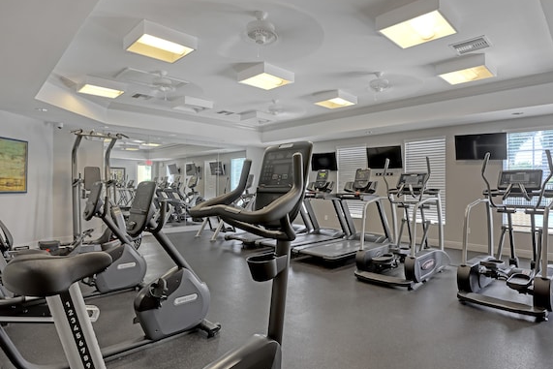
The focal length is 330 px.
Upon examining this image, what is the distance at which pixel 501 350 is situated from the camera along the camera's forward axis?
261cm

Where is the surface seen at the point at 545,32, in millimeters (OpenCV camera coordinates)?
(2931, -1656, 3516)

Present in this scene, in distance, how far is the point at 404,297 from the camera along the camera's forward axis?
3.83 meters

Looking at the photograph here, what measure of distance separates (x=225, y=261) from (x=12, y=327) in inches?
118

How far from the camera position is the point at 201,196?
9790mm

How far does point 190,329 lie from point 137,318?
18.7 inches

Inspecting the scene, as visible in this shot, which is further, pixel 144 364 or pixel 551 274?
pixel 551 274

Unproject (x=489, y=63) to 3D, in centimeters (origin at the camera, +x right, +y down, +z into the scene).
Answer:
(278, -158, 423)

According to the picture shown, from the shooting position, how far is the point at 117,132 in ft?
24.4

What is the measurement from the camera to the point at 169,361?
7.95 feet

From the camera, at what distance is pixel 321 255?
525cm

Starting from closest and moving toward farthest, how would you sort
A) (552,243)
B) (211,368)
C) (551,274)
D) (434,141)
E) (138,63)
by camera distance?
1. (211,368)
2. (551,274)
3. (138,63)
4. (552,243)
5. (434,141)

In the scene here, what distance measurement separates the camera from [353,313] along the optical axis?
336 centimetres

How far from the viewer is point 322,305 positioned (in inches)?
141

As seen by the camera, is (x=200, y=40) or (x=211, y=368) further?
(x=200, y=40)

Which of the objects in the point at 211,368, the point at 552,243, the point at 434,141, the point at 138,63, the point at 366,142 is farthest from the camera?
the point at 366,142

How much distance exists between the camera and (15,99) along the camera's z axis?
4.80m

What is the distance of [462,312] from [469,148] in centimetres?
409

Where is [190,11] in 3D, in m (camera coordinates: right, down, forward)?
(-0.82, -1.65, 3.09)

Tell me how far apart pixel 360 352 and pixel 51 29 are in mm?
3621

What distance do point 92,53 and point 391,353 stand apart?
4578 millimetres

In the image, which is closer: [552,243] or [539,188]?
[539,188]

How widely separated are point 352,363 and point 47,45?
3756mm
